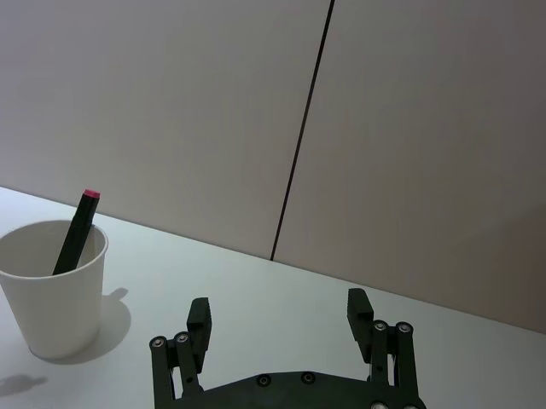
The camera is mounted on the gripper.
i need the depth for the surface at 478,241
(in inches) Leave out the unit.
17.3
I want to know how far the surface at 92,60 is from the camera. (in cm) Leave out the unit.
43.4
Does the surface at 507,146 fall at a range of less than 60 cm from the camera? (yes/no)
yes
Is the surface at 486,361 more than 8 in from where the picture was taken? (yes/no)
yes
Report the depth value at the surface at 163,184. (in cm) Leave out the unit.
50.3
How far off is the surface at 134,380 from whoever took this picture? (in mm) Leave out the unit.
333
